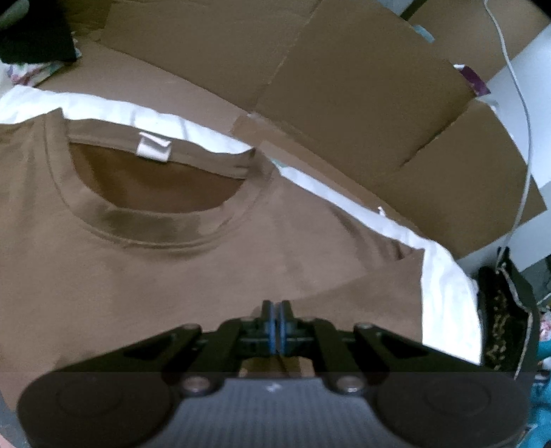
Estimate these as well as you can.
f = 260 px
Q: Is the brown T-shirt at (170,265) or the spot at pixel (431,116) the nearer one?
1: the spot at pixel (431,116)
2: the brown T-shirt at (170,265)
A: 2: the brown T-shirt at (170,265)
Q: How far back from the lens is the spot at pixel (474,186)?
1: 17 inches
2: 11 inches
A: 2: 11 inches
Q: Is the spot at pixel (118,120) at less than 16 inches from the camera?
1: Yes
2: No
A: 1: Yes
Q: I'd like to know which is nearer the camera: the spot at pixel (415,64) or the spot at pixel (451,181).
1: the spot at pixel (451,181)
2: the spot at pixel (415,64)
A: 2: the spot at pixel (415,64)
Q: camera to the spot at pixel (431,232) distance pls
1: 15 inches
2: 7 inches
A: 1: 15 inches
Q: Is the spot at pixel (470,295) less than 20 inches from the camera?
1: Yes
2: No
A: 1: Yes
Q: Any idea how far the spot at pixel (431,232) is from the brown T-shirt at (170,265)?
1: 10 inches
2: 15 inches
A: 2: 15 inches
